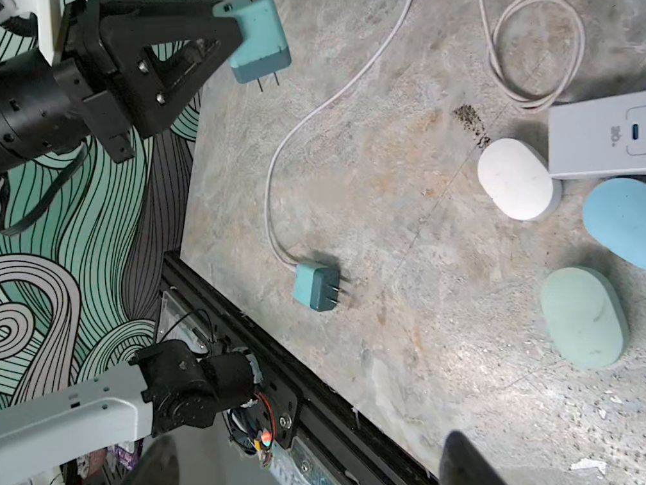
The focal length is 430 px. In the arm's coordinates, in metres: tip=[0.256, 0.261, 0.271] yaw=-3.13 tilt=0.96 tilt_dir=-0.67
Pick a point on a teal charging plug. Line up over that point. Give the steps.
Teal charging plug: pixel (259, 36)
Going straight down, the gripper lands at: (608, 328)
Gap right in the image ≈ -0.145 m
Gap up in the image ≈ 0.171 m
Image right, in the arm's axes = (cos(yaw), sin(yaw)) = (cos(-3.13), sin(-3.13)) = (-1.000, -0.012)
Image up, in the arm's axes = (-sin(yaw), cos(yaw)) = (0.012, -1.000)
Move = gap right · image right + gap up · image up = -0.145 · (-1.000, -0.012) + 0.171 · (0.012, -1.000) = (0.147, -0.169) m
Target = tip + move = (0.256, 0.261) + (0.147, -0.169) = (0.403, 0.092) m
Distance to move = √(0.147² + (-0.169)²) = 0.224 m
Lined up to begin with (within 0.02 m)? 0.224 ≥ 0.02, so no
